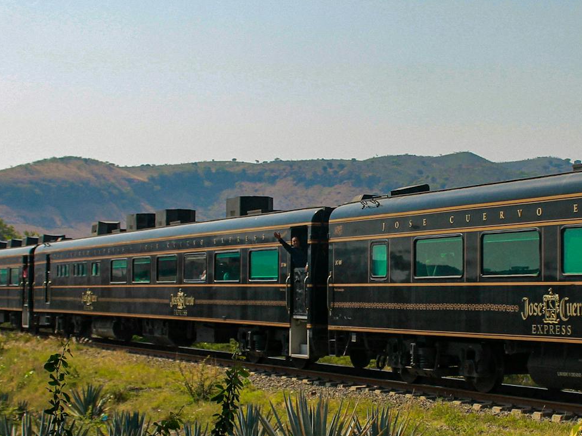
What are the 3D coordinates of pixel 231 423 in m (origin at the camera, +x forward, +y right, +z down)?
(4.60, -0.32, 1.11)

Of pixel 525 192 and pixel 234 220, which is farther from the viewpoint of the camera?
pixel 234 220

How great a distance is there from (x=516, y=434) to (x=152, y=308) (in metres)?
15.2

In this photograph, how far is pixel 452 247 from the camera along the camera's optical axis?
13399mm

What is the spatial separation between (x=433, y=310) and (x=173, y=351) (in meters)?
11.2

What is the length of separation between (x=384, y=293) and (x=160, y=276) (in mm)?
9636

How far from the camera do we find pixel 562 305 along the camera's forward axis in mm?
11406

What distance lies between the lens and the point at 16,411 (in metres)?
13.3

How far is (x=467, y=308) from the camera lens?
13030 mm

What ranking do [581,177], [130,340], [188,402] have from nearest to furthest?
[581,177] → [188,402] → [130,340]

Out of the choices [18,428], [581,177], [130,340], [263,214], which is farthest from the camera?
[130,340]

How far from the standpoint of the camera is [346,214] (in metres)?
16.1

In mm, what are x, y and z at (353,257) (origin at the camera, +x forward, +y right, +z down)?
(15793, 1169, 725)

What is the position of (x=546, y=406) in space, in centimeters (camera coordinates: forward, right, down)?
(1145, 354, 262)

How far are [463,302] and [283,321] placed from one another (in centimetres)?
550

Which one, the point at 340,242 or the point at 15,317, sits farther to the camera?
the point at 15,317

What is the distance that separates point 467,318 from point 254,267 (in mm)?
6725

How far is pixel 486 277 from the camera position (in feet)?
41.5

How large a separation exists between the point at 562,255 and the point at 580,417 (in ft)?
7.32

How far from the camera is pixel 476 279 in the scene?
505 inches

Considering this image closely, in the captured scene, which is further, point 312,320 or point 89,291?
point 89,291

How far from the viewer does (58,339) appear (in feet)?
86.7

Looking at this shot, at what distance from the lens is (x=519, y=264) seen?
12.1 m
